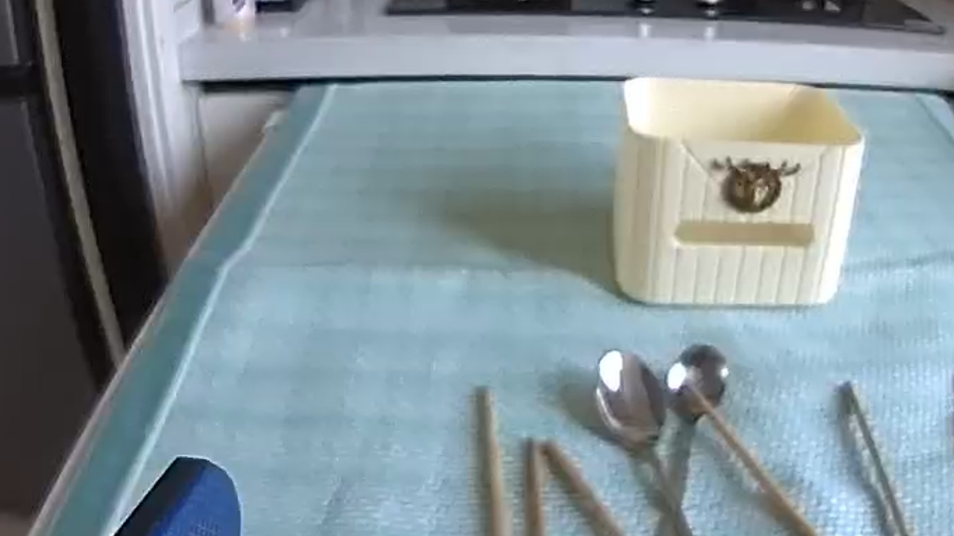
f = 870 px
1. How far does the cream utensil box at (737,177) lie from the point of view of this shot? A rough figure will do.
Roughly 56 cm.
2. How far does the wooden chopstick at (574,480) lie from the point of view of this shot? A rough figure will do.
Roughly 45 cm.
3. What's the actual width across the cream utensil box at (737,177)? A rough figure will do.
Roughly 16 cm.
